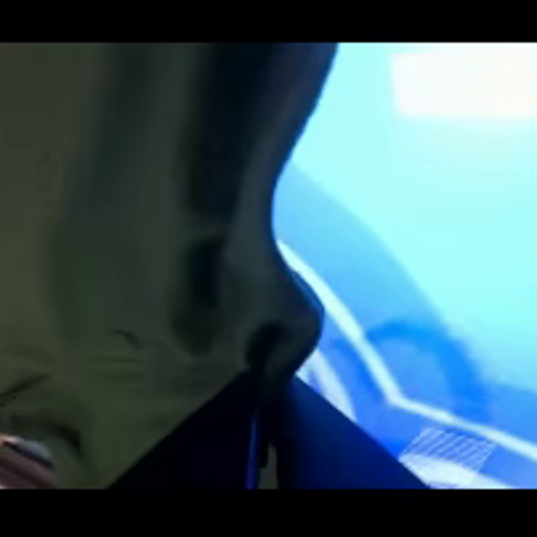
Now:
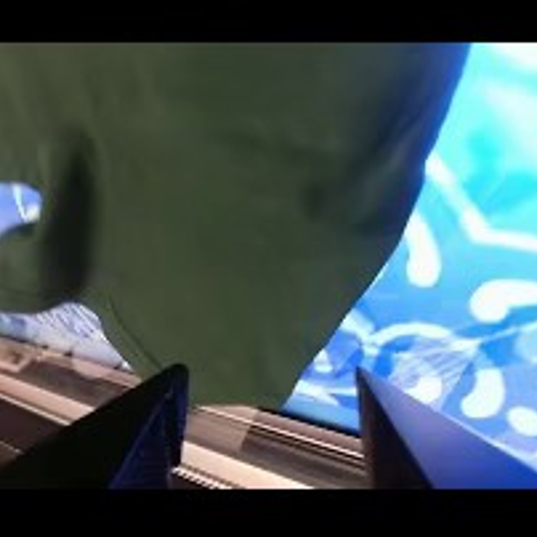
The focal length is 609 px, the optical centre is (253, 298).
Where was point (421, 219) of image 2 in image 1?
[329, 365]
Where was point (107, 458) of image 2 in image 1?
on the gripper
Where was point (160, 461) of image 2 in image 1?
on the gripper
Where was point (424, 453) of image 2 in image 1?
on the gripper
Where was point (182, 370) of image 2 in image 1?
on the gripper
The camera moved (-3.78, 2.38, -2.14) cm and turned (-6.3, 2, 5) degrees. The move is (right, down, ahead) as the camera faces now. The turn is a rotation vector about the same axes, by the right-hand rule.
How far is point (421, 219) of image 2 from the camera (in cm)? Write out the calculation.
Same point in image 1: (329, 365)
Lens distortion: small
Corrected for the turn = (329, 365) rotated by (6.3, -2, -5) degrees = (310, 292)
Shift in x = 310 - 421 = -111 px
Pixels from centre = 310 - 253 = 57 px
Depth = (focal length * move right - pixels from centre * move ahead) / shift = (609 * (-3.78) - 57 * (-2.14)) / (-111) = (-2302.02 - (-121.98)) / (-111) = -2180.04 / (-111) = 19.6 cm
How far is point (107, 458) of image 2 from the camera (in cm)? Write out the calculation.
Same point in image 1: it moves with the camera, so can't triangulate
Estimated depth: about 10.7 cm
